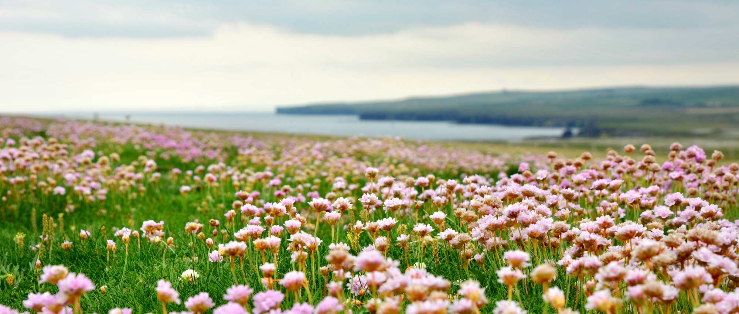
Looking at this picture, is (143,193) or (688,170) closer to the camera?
(688,170)

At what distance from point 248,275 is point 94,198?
5.62 m

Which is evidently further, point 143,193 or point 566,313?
point 143,193

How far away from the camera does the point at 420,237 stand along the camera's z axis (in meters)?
3.62

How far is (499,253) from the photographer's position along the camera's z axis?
13.1 feet

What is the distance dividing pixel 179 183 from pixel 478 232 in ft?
26.6

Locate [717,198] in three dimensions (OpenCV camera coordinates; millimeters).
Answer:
(3992, 481, 6234)

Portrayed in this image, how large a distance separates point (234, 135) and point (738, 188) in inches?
855

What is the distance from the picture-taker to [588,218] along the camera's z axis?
5426mm

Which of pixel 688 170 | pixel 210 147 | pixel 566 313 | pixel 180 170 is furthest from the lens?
pixel 210 147

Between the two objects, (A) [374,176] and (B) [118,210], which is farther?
(B) [118,210]

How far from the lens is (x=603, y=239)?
3.44 meters

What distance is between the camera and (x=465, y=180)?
532 centimetres

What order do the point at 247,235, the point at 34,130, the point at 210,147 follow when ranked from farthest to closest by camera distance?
the point at 34,130 > the point at 210,147 > the point at 247,235

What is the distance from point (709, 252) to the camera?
262cm

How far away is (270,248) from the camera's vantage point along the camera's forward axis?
301 centimetres

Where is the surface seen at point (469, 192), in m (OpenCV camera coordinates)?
(1.07, 0.38, 5.79)

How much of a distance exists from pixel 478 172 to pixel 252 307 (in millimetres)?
9578

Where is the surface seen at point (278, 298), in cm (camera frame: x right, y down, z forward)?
(-38, 60, 229)

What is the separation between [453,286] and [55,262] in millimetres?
3634

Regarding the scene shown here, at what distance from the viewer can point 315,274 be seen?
379 centimetres

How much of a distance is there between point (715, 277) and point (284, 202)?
8.54 feet

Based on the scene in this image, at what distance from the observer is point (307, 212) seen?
24.7 ft
